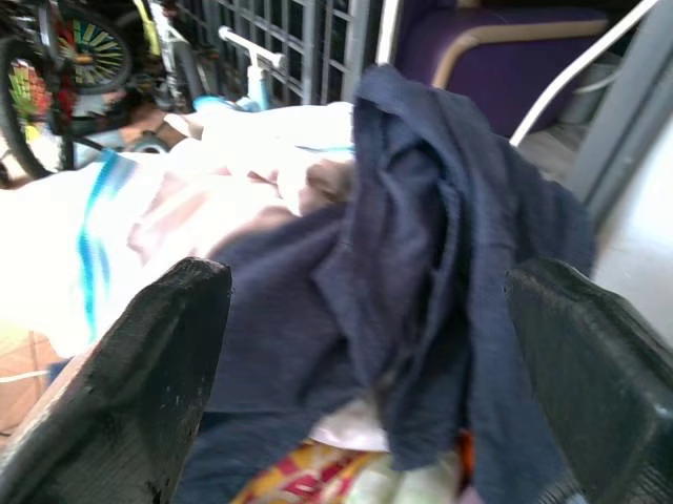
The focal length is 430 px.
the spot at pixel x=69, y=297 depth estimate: 196 mm
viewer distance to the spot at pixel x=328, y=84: 1141 mm
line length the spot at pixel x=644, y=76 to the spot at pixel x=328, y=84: 760 mm
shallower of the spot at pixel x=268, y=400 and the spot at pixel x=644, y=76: the spot at pixel x=268, y=400
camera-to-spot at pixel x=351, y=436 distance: 242 mm
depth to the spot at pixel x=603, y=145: 617 mm
